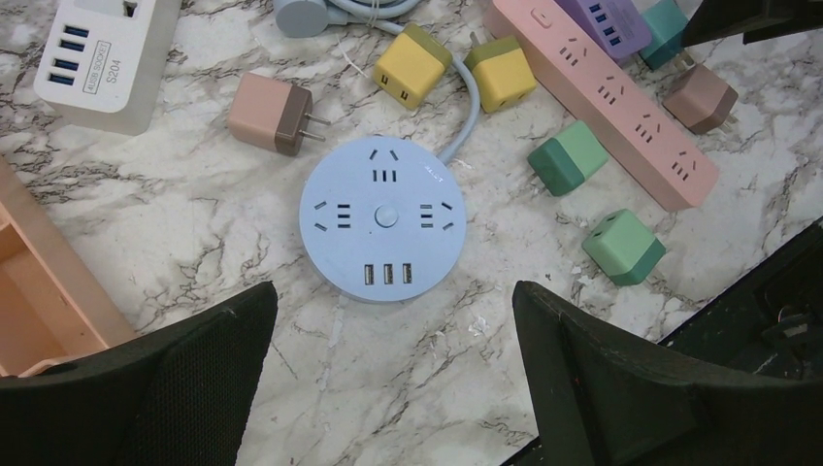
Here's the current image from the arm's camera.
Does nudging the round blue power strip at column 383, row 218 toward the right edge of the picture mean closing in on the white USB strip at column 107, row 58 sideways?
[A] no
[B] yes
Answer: A
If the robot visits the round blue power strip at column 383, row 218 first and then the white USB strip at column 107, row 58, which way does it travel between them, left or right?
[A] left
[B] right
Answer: A
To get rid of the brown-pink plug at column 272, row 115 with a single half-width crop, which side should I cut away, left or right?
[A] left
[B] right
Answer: A
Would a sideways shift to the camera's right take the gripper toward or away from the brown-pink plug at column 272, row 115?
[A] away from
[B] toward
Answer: A
